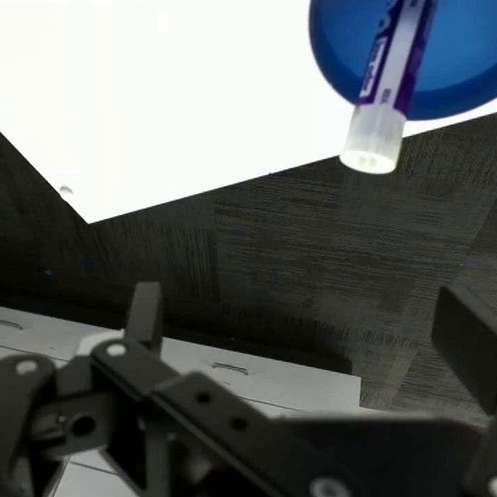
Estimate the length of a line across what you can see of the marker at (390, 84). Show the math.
Real size ≈ 1.6 cm
Endpoints: (364, 77), (412, 90)
Size in pixels = sqrt((412 - 364)^2 + (90 - 77)^2) = 50 px
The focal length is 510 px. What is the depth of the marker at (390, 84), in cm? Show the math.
Distance from the camera = focal length * real size / size in pixels = 510 * 1.6 / 50 = 16.3 cm
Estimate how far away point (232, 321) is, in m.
1.734
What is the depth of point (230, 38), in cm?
27.4
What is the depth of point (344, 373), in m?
1.655
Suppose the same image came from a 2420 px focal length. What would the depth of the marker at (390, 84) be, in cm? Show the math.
Distance from the camera = focal length * real size / size in pixels = 2420 * 1.6 / 50 = 77.4 cm
